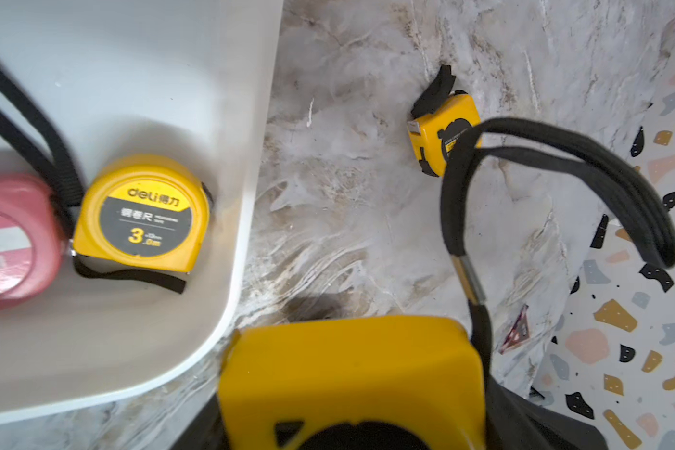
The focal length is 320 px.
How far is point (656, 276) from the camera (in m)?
0.477
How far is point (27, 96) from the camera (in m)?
0.151
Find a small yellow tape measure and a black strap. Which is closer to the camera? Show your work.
Small yellow tape measure: at (142, 225), depth ~ 16.5 cm
Black strap: at (437, 91), depth ~ 25.0 cm
Comparison: 16.5 < 25.0
Closer to the camera: small yellow tape measure
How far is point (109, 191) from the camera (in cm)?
15.3
